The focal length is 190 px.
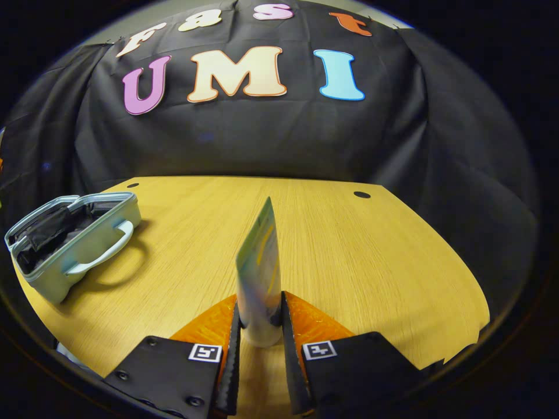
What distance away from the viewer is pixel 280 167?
67.1 cm

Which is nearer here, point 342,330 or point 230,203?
point 342,330

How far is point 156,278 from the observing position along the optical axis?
8.35 inches

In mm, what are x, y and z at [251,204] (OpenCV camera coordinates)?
(-68, -14, 456)

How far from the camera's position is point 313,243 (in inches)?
12.59

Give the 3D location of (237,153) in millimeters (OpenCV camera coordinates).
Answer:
(-151, -236, 641)

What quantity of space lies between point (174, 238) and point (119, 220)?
0.123m

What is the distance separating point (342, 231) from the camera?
14.07 inches

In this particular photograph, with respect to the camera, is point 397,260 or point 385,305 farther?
point 397,260

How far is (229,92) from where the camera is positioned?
52.8 cm

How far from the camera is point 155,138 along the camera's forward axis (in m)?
0.583

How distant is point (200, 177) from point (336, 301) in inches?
25.79

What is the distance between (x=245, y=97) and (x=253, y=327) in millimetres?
709

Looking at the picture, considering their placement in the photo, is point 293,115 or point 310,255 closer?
point 310,255

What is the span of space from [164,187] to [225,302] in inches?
23.50

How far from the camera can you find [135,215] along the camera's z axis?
1.002 ft

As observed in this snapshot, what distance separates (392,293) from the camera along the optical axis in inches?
8.09
